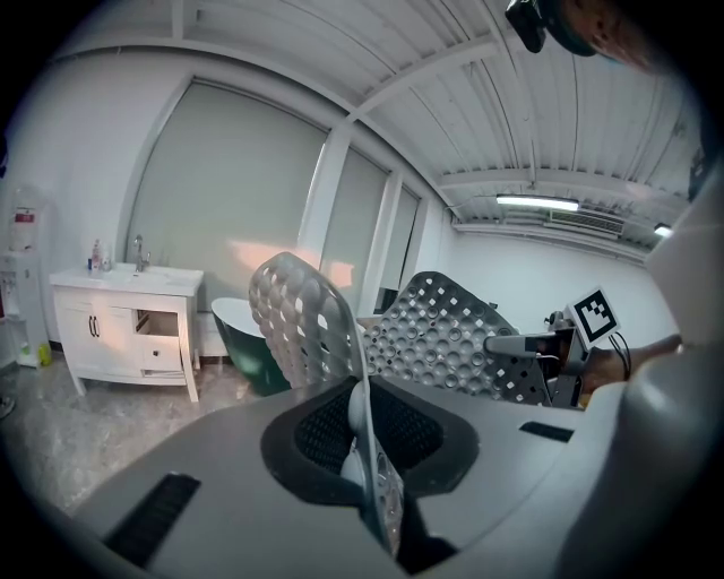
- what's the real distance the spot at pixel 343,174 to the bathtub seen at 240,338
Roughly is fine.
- roughly 197 cm
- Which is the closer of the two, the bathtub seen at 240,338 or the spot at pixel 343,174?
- the bathtub seen at 240,338
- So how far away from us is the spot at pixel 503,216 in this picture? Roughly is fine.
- roughly 289 cm
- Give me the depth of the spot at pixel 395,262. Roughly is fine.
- roughly 278 cm
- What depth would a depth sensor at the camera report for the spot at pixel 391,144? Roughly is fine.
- roughly 174 cm
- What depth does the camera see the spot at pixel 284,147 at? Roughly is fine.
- roughly 131 cm
